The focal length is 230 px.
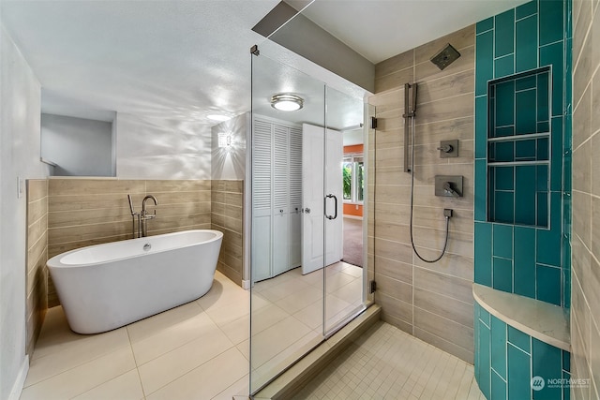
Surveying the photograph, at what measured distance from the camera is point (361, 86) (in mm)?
2104

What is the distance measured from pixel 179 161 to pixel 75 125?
4.66 ft

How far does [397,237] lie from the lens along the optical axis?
2129 mm

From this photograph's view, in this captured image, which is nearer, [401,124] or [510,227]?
[510,227]

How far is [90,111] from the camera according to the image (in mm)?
3014

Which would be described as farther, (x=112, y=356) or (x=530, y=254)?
(x=112, y=356)

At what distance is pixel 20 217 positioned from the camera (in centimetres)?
162

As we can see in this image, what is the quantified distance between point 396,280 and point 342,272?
76 centimetres

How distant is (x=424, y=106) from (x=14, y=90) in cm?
299

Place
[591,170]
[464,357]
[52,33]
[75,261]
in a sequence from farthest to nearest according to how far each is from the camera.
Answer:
1. [75,261]
2. [464,357]
3. [52,33]
4. [591,170]

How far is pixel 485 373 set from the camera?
148cm

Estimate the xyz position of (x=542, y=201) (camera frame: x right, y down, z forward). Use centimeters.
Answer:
(155, 1, 146)

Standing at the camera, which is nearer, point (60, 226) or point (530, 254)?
point (530, 254)

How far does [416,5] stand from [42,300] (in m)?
4.23

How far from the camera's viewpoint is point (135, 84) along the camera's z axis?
225 centimetres

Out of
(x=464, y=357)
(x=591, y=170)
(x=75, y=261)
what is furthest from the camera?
(x=75, y=261)

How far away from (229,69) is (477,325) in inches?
109

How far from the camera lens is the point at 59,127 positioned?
312cm

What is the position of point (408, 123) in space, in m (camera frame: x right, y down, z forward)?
(0.95, -0.68, 2.00)

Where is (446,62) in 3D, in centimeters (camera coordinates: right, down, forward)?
(114, -107, 177)

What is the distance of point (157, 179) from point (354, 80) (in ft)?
9.72

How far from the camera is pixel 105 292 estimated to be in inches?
83.4

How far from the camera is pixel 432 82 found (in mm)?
1871
